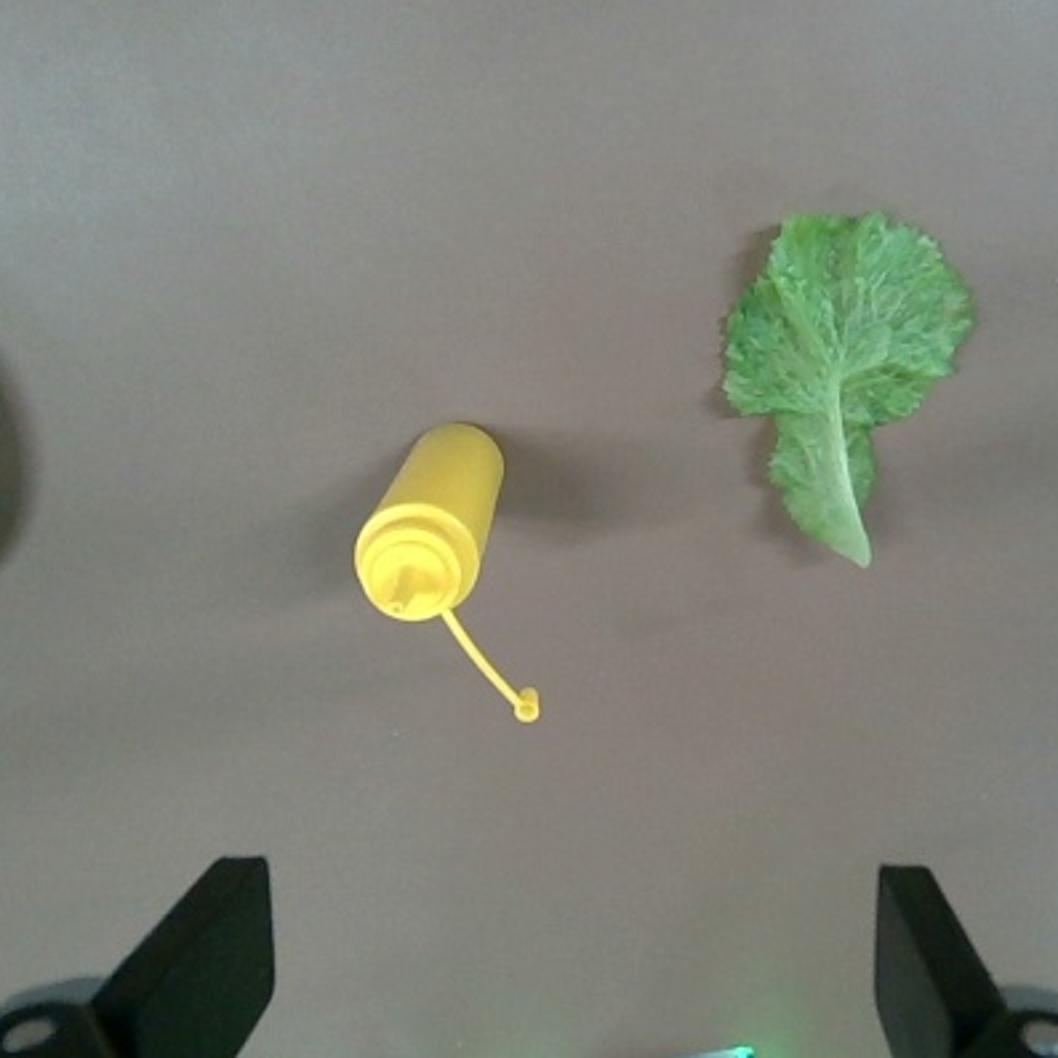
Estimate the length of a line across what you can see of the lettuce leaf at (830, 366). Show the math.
Real size ≈ 14.1 cm
Edges: (778, 488), (893, 221)
Apparent size = √((893 - 778)² + (488 - 221)²) = 291 px
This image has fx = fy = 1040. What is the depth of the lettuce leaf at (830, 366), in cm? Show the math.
Distance = focal length · real size / apparent size = 1040 · 14.1 / 291 = 50.4 cm
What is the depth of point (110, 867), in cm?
59.8
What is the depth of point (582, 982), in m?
0.647
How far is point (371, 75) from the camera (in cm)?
46.4
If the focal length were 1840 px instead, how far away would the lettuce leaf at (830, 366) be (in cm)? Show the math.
Distance = focal length · real size / apparent size = 1840 · 14.1 / 291 = 89.2 cm
